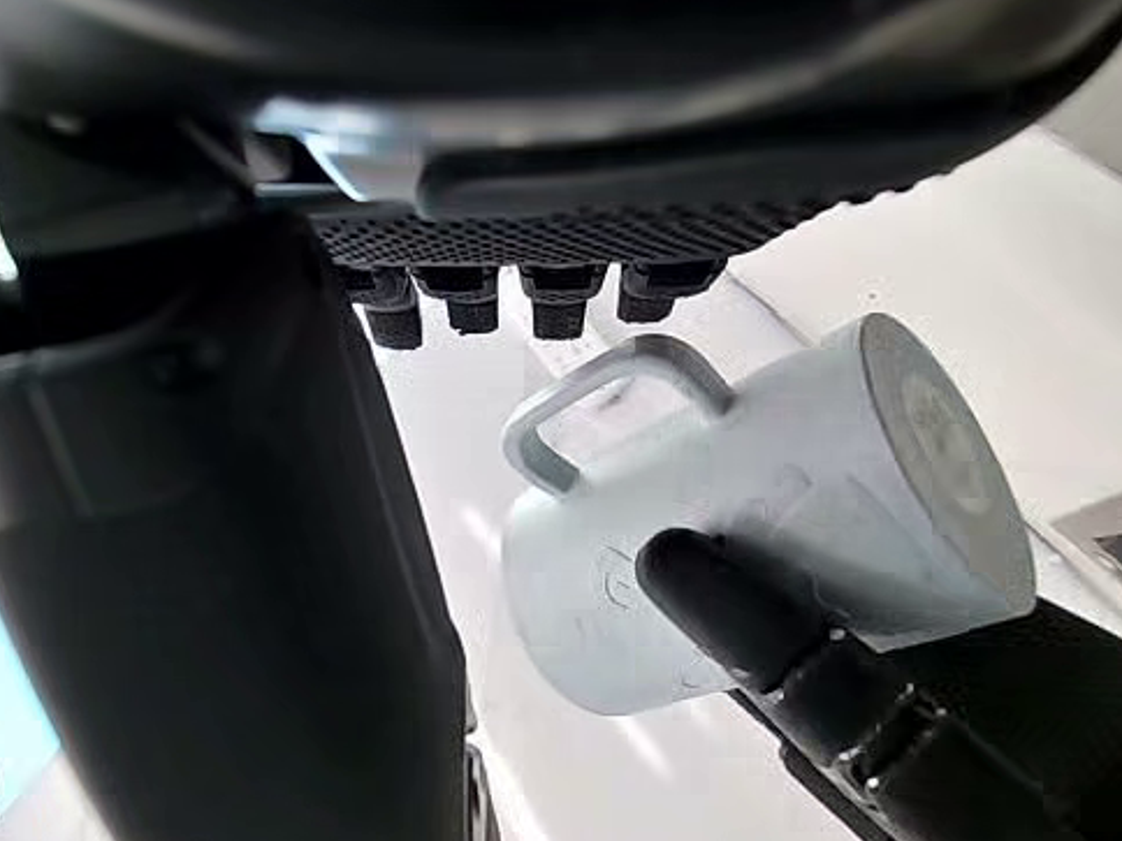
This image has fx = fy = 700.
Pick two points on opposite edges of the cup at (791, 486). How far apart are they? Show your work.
Actual span ≈ 12.4 cm
Endpoints: (503, 556), (983, 440)
Apparent span = sqrt((983 - 503)^2 + (556 - 440)^2) = 494 px
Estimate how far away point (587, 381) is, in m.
0.18
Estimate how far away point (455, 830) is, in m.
0.07
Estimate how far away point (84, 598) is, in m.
0.05
